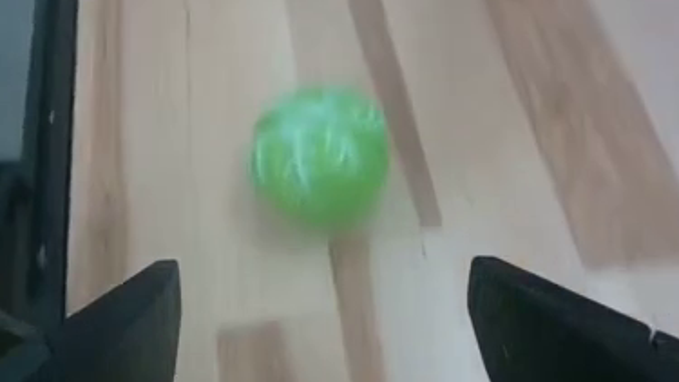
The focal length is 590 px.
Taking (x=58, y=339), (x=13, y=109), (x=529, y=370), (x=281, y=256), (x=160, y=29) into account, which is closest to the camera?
(x=58, y=339)

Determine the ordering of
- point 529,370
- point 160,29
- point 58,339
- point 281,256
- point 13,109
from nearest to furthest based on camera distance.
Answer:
point 58,339 → point 529,370 → point 281,256 → point 13,109 → point 160,29

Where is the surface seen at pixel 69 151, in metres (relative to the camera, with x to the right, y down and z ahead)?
(-0.110, -0.016, 0.228)

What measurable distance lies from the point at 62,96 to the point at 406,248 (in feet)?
0.515

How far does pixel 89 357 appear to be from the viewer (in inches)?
2.56

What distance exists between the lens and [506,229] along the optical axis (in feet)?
0.724

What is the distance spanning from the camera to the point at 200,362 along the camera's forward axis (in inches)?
7.67

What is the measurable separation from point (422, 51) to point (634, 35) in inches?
3.52

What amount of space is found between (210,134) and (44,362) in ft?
0.581

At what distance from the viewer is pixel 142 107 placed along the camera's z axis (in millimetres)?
239

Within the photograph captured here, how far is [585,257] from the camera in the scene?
8.54 inches

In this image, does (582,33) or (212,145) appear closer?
(212,145)

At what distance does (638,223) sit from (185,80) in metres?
0.183

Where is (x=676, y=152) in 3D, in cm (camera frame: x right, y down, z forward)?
(12.6, -1.5, 23.7)

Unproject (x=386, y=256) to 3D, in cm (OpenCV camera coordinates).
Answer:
(1.6, 2.3, 21.4)

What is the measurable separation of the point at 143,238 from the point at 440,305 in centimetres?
10.9

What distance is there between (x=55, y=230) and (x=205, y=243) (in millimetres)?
58

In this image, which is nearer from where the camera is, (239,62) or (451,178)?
(451,178)

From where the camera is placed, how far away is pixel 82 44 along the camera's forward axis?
253mm

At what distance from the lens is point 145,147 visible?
0.756 ft

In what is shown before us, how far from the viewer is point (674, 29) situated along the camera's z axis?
0.264 metres

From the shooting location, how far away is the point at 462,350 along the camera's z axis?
7.91 inches

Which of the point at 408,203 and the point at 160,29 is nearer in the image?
the point at 408,203
